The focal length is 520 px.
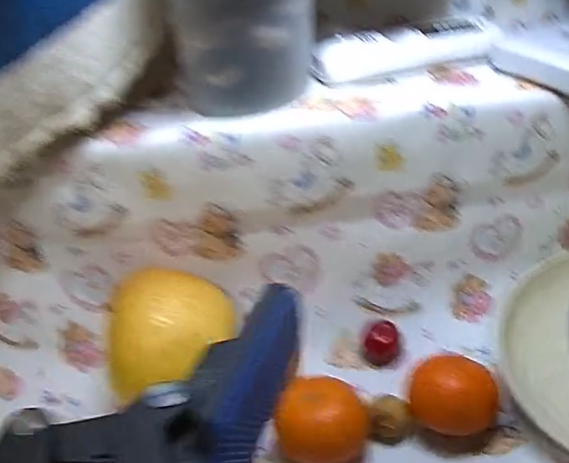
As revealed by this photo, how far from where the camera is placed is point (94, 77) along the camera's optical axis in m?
0.250

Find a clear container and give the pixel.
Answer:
(235, 20)

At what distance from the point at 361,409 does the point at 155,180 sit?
161mm

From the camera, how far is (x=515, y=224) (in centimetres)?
30.8

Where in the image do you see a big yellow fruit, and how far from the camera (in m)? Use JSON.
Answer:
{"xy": [168, 338], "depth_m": 0.244}

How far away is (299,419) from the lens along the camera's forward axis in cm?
24.2

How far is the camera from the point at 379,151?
278 mm

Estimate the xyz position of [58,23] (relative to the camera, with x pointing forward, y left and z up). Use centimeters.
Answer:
(22.1, 11.7, 9.3)

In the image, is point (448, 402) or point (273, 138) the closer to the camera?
point (448, 402)

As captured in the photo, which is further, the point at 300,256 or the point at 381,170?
the point at 300,256

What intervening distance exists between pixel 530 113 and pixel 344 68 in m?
0.116

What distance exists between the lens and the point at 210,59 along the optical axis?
26.6cm

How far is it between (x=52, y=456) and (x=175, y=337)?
0.169 metres

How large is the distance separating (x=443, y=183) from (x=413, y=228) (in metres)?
0.033

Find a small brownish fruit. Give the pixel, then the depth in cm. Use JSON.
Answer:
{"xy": [392, 418], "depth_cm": 25.3}

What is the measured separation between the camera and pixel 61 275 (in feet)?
1.023

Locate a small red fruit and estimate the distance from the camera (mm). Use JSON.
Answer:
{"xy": [379, 340], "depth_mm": 303}

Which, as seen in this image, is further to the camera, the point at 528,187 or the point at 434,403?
the point at 528,187

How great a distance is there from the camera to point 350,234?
30.5 centimetres

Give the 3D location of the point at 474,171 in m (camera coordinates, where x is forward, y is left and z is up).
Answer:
(0.288, -0.112, 0.035)

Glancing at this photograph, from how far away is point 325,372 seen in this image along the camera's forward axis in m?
0.311
